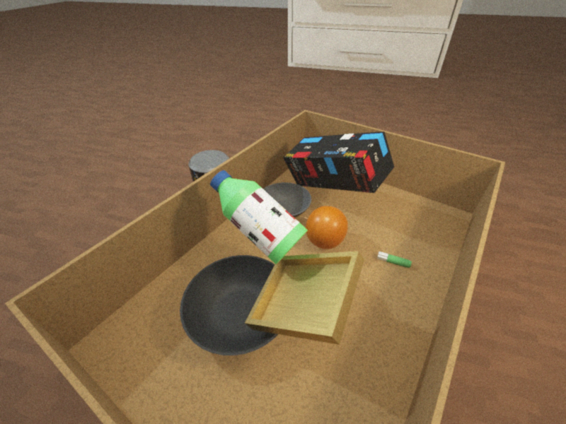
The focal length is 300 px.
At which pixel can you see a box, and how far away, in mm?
(342, 162), 479 mm

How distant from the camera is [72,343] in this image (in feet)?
1.28

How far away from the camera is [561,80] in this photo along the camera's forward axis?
3.802 feet

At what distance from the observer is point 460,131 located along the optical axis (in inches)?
33.36

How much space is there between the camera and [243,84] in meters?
1.16

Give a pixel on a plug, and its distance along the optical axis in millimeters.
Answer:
[394, 259], 482 millimeters

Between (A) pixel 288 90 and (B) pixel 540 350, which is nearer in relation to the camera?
(B) pixel 540 350

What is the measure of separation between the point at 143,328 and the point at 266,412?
0.661 feet

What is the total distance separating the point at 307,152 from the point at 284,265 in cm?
21.9

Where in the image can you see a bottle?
[257, 215]

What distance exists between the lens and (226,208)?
393 millimetres

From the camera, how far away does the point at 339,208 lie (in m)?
0.60

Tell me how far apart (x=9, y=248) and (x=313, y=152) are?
0.57m

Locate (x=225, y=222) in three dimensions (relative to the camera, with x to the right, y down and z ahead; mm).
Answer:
(-111, 20, 569)

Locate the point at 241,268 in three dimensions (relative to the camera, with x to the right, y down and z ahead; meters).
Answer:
(-0.064, 0.088, 0.460)

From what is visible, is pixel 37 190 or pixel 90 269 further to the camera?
pixel 37 190

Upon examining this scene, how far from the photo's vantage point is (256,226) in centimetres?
38.2

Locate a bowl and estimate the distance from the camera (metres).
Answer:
(226,305), 0.431 metres

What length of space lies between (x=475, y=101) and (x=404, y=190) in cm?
63.7

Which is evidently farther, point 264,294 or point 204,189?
point 204,189

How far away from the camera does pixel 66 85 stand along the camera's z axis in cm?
117.8
